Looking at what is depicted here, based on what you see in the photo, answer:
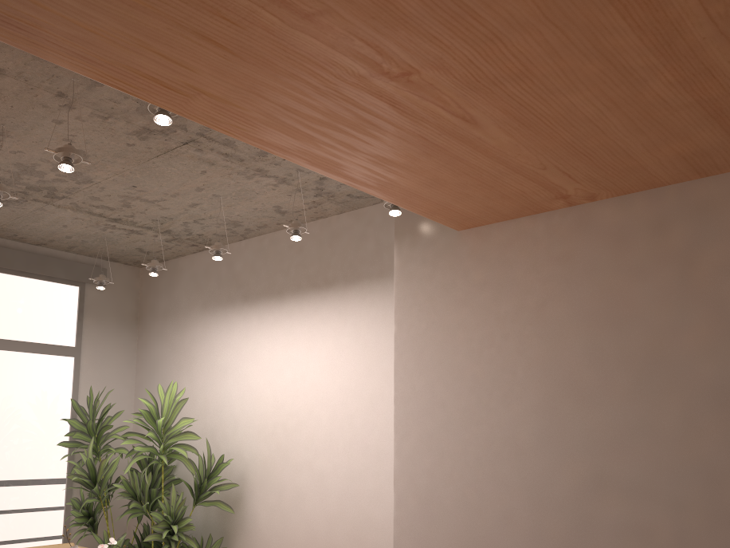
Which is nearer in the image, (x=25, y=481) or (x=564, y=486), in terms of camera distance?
(x=564, y=486)

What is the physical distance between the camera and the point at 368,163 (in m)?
3.03

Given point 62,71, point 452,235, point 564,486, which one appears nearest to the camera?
point 564,486

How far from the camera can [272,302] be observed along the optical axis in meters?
5.98

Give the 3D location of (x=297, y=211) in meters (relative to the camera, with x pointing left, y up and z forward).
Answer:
(0.53, 0.48, 5.59)

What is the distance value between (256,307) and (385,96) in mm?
3886

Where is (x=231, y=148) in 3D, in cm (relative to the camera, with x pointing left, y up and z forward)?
(82, 76, 442)

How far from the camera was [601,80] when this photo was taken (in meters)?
2.34

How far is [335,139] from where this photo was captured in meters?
2.80

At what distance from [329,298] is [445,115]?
3098mm

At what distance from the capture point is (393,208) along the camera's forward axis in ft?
13.4

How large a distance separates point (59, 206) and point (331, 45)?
4073 millimetres

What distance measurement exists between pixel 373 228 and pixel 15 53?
2677 mm

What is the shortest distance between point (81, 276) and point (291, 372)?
2.58 meters

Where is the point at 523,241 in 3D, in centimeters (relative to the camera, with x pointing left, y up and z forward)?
(-82, 17, 368)

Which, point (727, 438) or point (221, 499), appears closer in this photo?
point (727, 438)

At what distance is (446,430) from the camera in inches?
148

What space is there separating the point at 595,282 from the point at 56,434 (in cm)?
524

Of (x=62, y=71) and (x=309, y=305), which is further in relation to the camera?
(x=309, y=305)

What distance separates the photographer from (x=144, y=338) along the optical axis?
718 centimetres

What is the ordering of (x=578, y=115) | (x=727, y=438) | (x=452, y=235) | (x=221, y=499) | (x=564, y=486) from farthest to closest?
(x=221, y=499), (x=452, y=235), (x=564, y=486), (x=727, y=438), (x=578, y=115)

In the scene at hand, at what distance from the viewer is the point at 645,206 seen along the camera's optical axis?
3.29 meters

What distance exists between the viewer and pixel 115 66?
2298 millimetres
